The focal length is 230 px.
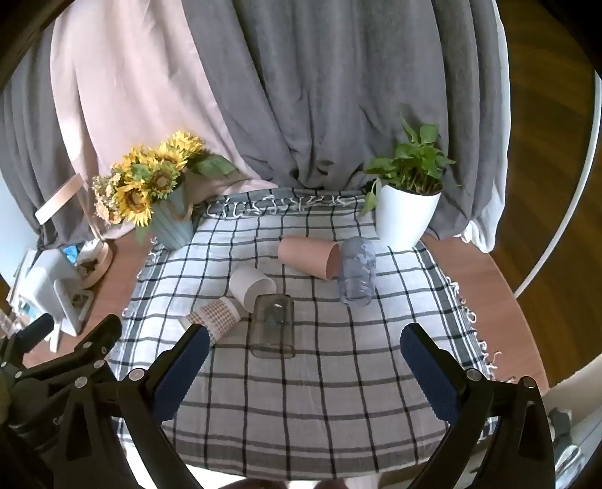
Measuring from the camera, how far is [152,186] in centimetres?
35.0

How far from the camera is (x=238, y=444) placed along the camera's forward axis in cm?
24.2

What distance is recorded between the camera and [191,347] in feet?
0.286

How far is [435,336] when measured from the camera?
0.344m

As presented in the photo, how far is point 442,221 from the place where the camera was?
501mm

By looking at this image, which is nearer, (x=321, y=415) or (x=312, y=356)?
(x=321, y=415)

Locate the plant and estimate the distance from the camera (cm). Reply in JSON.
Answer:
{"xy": [406, 210], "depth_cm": 41.3}

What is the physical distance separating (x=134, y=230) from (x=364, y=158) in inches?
29.55

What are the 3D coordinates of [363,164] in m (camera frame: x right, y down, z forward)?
(0.153, -0.244, 0.554)

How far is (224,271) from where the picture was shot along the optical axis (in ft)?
1.570

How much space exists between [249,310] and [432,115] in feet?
1.725

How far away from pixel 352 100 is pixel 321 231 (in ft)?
1.026

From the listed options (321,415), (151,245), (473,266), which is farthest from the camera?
(151,245)

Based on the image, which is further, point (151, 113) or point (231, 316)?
point (151, 113)

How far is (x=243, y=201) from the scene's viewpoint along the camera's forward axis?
23.93 inches

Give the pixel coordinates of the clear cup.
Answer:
(358, 271)

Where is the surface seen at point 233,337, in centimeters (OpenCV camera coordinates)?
(-12.3, 13.7, 37.0)

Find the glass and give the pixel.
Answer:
(273,325)

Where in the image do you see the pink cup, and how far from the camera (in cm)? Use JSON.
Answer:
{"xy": [309, 257], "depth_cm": 41.9}

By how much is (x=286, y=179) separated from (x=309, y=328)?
0.391 m

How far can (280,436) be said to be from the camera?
254 millimetres
